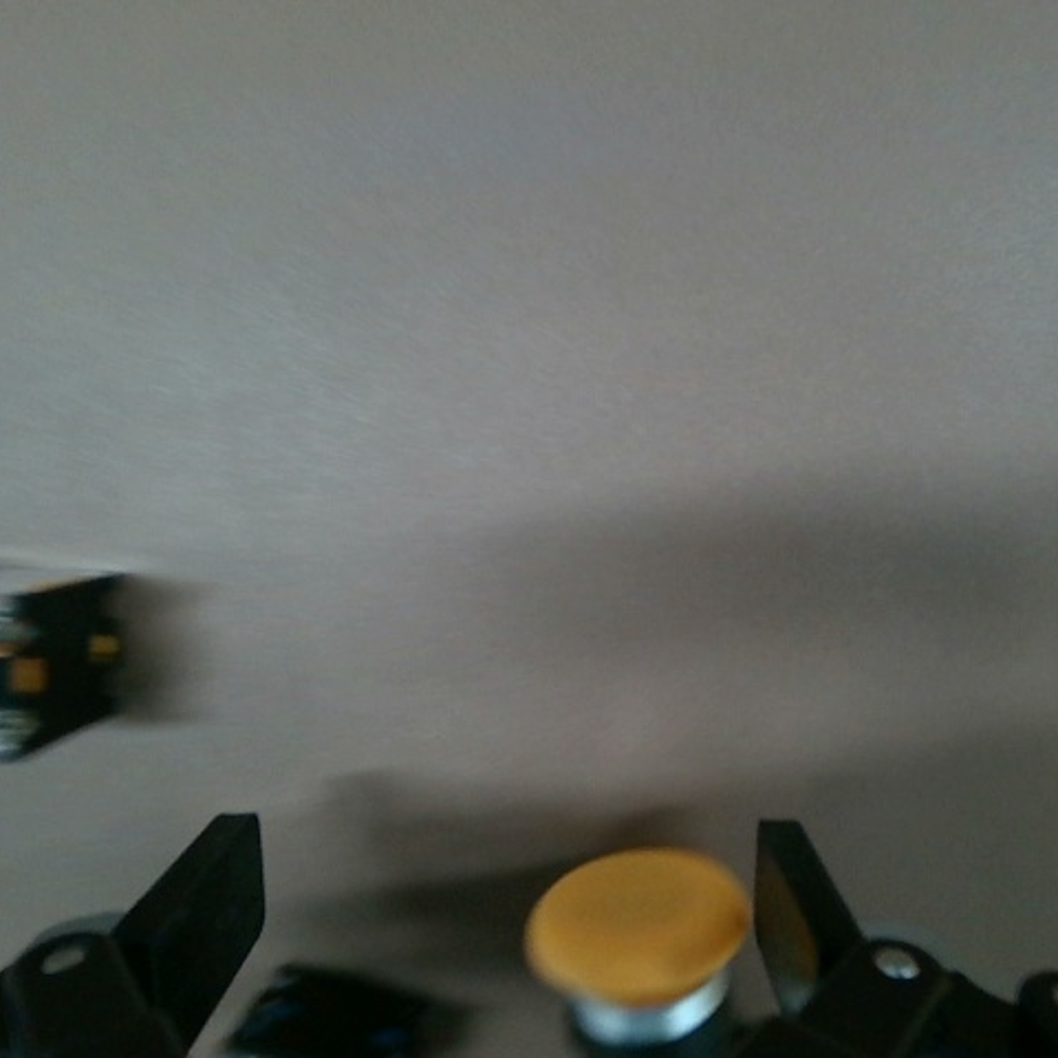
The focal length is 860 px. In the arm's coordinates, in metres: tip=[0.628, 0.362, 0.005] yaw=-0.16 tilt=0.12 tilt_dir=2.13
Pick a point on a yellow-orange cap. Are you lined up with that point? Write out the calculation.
Yellow-orange cap: at (635, 926)
Spot straight below the gripper: (525, 822)
Offset right in the picture ≈ 0.022 m
Offset up in the picture ≈ -0.010 m
Picture right, in the arm's axes = (cos(yaw), sin(yaw)) = (cos(-0.16), sin(-0.16)) = (0.987, -0.159)
Picture up, in the arm's axes = (-sin(yaw), cos(yaw)) = (0.159, 0.987)
Move = offset right * picture right + offset up * picture up = 0.022 * (0.987, -0.159) + (-0.010) * (0.159, 0.987) = (0.020, -0.013) m
Goal = tip + move = (0.628, 0.362) + (0.020, -0.013) = (0.648, 0.349) m
Distance to move = sqrt(0.020^2 + (-0.013)^2) = 0.024 m
Lined up (within 0.02 m)? 0.024 >= 0.02, so no
